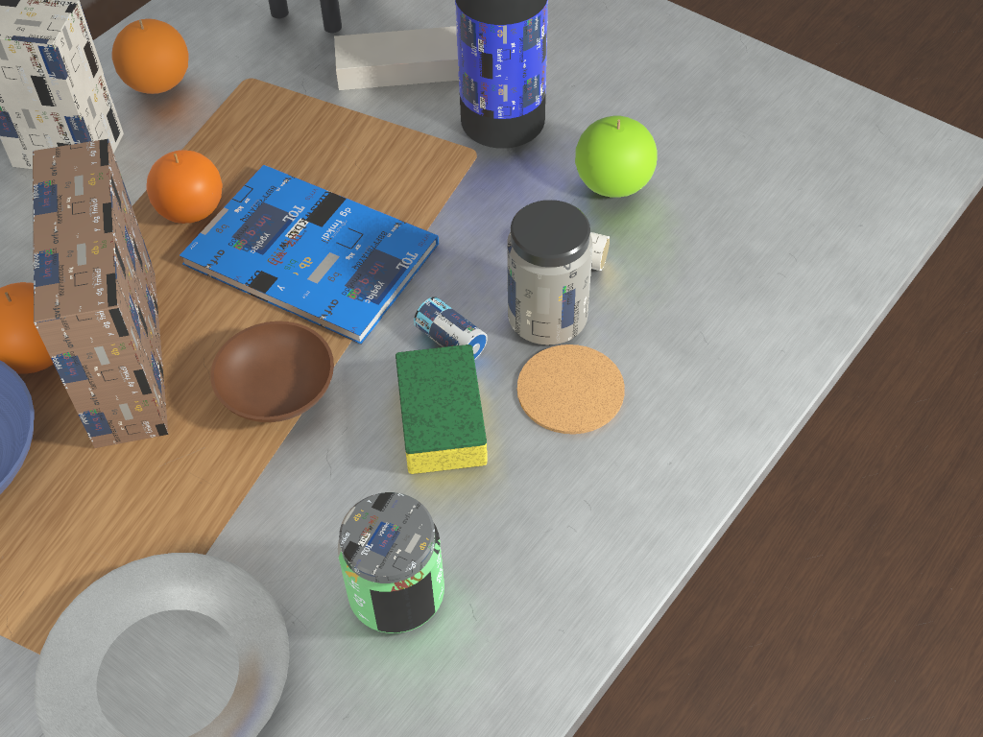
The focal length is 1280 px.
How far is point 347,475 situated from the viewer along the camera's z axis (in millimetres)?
1074

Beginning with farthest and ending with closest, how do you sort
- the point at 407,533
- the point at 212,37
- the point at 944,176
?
1. the point at 212,37
2. the point at 944,176
3. the point at 407,533

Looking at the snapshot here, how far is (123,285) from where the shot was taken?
1005mm

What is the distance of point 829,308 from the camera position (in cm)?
117.3

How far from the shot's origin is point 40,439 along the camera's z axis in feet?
3.608

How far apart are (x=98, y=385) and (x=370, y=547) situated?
10.87 inches

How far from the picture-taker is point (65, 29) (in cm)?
117.4

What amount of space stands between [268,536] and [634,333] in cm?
37.3

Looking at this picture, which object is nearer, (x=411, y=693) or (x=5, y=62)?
(x=411, y=693)

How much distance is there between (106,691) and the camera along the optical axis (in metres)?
0.957

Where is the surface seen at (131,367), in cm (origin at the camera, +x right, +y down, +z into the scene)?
(-28.7, -0.1, 101.9)

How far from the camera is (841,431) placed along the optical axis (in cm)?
194.4

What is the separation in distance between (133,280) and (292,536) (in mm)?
252

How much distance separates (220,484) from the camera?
106.9 centimetres

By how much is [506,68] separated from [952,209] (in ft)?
1.493

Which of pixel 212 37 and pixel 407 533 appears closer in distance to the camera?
pixel 407 533

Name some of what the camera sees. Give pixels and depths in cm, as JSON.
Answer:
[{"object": "bowl", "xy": [272, 371], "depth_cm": 113.4}, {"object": "jar", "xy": [549, 272], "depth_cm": 106.9}]

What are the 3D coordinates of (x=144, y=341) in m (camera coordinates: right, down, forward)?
(-0.288, -0.023, 1.061)
